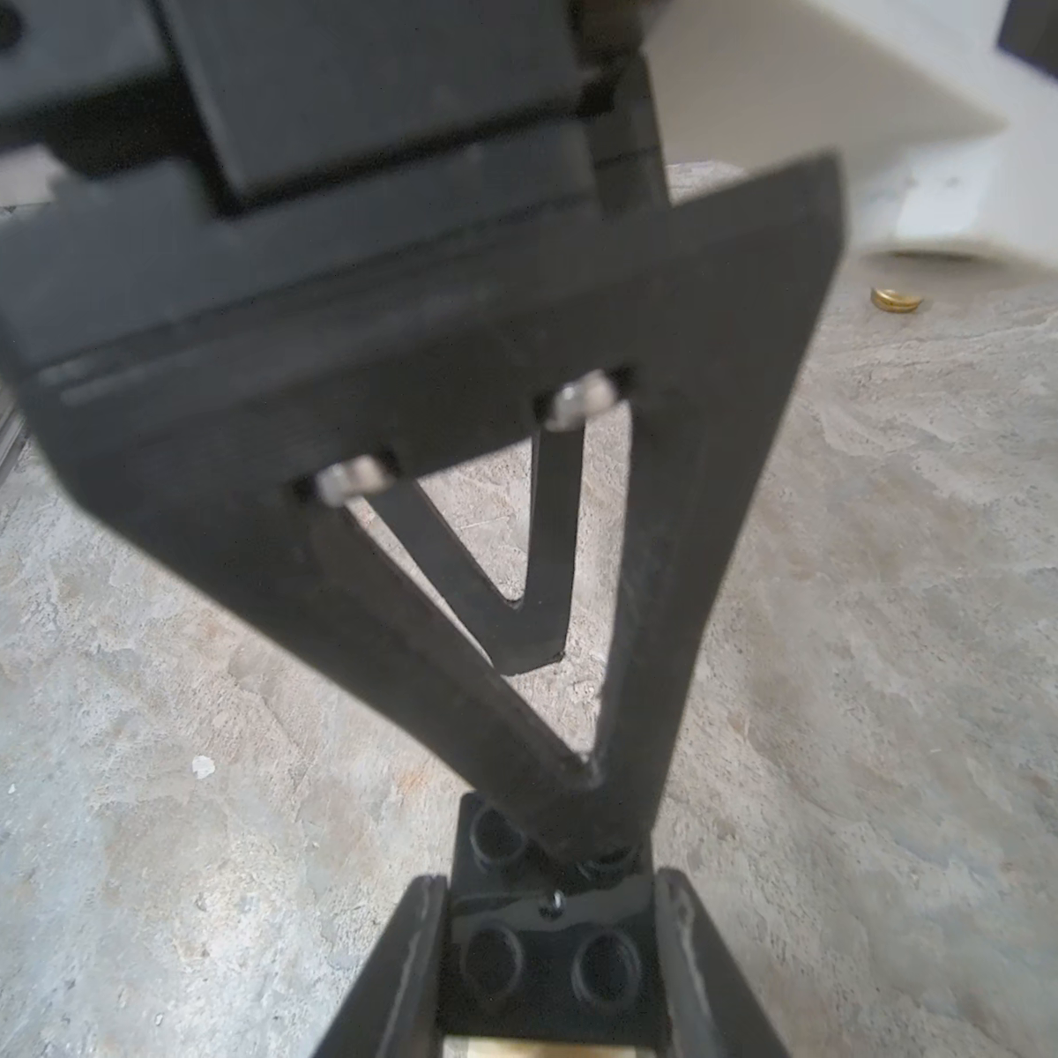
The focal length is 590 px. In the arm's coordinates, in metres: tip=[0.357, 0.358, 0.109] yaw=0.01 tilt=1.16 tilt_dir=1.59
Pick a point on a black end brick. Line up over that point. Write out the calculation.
Black end brick: at (546, 957)
Spot straight below the gripper: (544, 899)
Gap right in the picture ~ 0.000 m
Gap up in the picture ~ -0.009 m
Picture right, in the arm's axes = (cos(yaw), sin(yaw)) = (cos(0.01), sin(0.01)) = (1.000, 0.010)
Picture up, in the arm's axes = (-sin(yaw), cos(yaw)) = (-0.010, 1.000)
Move = gap right * picture right + gap up * picture up = 0.000 * (1.000, 0.010) + (-0.009) * (-0.010, 1.000) = (0.000, -0.009) m
New position = tip + move = (0.357, 0.358) + (0.000, -0.009) = (0.357, 0.349) m
Distance to move = sqrt(0.000**2 + (-0.009)**2) = 0.009 m
Lined up already (within 0.02 m)? 0.009 < 0.02, so yes
